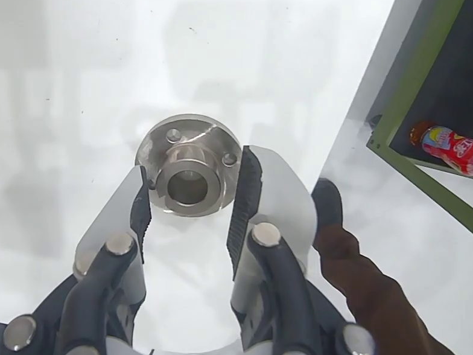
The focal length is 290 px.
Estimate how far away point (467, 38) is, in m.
0.542
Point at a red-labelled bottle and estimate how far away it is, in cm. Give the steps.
Pixel: (461, 148)
Edge pixels: (452, 168), (466, 138)
Span in pixels = sqrt((466 - 452)^2 + (168 - 138)^2) = 33 px
Physical span ≈ 6.4 cm
Distance from the camera = focal length * physical span / span in pixels = 290 * 6.4 / 33 = 56.2 cm
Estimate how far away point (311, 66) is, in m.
0.131
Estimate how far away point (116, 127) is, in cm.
14.7
